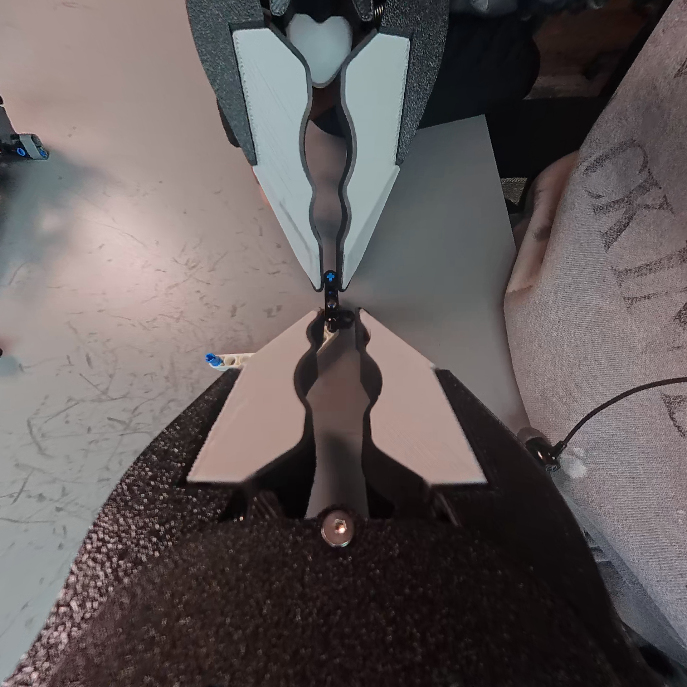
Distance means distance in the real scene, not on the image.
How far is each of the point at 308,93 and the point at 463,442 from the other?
0.136 m

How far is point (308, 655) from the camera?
39mm

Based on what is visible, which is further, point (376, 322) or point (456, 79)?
point (456, 79)

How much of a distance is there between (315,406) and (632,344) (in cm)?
14.7

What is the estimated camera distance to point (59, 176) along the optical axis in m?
0.208

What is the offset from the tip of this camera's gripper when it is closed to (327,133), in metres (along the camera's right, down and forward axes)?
(-0.012, -0.143, 0.063)

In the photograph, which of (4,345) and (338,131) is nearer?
(4,345)

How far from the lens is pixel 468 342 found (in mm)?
166

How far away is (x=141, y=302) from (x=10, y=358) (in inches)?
3.06

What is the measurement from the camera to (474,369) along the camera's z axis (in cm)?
16.2

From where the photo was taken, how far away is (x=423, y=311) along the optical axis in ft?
0.567

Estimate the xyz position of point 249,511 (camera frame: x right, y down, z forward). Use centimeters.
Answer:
(-2.0, 3.5, 6.0)

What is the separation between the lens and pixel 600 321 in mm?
131

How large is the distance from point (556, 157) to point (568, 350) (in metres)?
0.261

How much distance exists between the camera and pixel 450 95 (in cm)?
20.6

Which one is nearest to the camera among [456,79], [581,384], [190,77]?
[581,384]

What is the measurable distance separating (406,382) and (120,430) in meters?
0.158

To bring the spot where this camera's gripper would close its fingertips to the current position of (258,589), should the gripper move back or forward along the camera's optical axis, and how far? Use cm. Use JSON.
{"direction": "back", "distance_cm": 10.8}

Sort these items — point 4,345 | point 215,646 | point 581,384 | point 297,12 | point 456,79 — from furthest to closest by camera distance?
point 456,79, point 4,345, point 581,384, point 297,12, point 215,646

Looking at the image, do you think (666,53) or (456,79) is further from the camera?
(456,79)

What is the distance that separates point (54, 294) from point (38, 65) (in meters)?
0.229

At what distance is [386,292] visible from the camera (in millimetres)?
177

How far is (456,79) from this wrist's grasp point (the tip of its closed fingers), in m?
0.198

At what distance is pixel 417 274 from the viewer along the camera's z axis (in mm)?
180

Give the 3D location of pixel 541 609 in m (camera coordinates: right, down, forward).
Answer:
(0.029, 0.039, 0.043)

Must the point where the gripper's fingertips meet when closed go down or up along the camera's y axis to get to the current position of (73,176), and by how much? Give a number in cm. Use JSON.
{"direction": "up", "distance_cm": 10.6}

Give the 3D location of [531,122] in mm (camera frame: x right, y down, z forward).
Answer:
(189, -223, 290)
